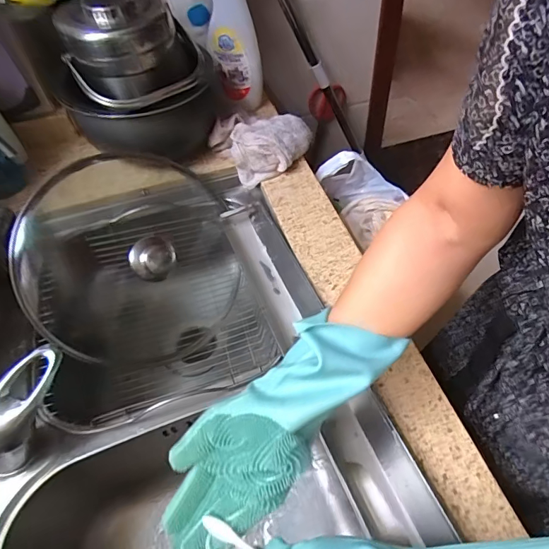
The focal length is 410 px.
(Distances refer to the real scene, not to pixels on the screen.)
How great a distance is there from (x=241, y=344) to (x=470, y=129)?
520mm

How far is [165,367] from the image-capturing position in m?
0.668

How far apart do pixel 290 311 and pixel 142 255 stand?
220 mm

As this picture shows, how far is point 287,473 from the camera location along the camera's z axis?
0.356m

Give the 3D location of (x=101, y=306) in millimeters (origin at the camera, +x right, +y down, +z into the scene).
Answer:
(-279, 53, 737)

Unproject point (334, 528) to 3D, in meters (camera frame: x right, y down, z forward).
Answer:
(0.088, 0.354, 0.575)

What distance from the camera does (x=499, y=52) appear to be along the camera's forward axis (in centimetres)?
20.6

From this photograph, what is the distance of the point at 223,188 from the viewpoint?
0.732 metres

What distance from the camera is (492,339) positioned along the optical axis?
1.342ft

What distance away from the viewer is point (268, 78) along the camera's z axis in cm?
107.5

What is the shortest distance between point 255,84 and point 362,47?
514mm

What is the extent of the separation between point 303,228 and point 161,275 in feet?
0.704

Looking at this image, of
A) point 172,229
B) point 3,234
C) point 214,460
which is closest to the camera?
point 214,460

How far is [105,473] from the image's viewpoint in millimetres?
584

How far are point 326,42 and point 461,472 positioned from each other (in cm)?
104.8

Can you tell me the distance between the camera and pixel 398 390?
46.0 centimetres

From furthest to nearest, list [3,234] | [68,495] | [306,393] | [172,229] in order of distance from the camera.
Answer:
1. [172,229]
2. [3,234]
3. [68,495]
4. [306,393]

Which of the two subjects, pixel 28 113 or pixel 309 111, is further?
pixel 309 111

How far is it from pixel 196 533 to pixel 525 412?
324 millimetres

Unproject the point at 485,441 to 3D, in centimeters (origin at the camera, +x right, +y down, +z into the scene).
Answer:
(27.2, 21.4, 49.7)

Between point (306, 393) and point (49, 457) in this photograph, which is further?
point (49, 457)

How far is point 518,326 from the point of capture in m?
0.341

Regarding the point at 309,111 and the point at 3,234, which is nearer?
the point at 3,234
